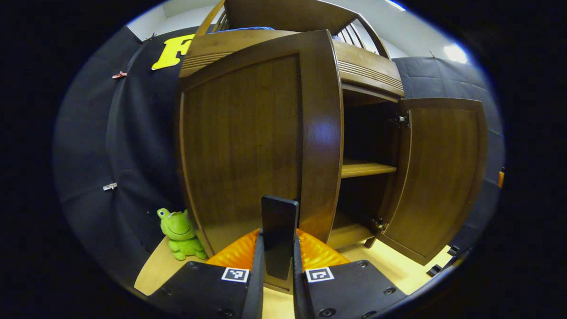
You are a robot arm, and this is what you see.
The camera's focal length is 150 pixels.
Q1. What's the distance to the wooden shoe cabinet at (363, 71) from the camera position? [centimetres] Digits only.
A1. 27.4

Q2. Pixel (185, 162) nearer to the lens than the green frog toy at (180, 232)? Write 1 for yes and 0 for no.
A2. 1

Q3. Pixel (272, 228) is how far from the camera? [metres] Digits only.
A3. 0.117

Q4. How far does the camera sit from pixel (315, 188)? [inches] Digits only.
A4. 5.9

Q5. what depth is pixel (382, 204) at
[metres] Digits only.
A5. 0.408

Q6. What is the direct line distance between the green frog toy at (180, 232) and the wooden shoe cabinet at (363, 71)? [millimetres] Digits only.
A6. 755

